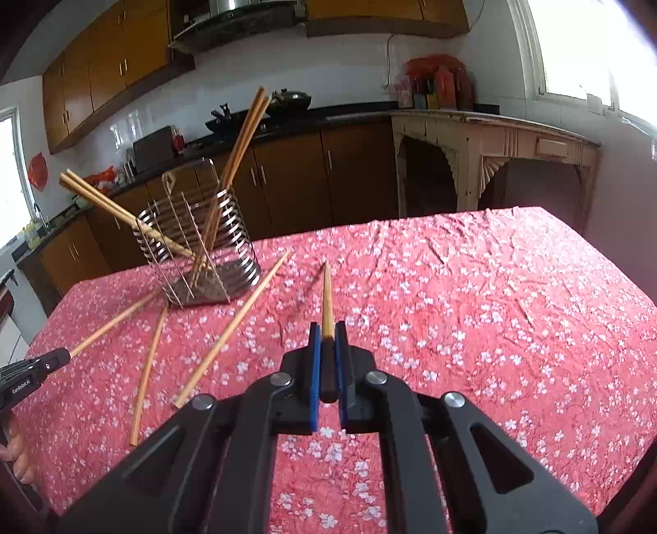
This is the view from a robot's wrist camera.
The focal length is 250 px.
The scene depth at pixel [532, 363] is 16 cm.
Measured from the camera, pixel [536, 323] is 20 cm away.
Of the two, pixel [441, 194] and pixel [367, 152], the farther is pixel [367, 152].
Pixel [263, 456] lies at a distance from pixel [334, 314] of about 22 cm.
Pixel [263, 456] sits 4 cm from the camera.
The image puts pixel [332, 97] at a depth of 156 cm.
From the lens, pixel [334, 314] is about 26 cm away.
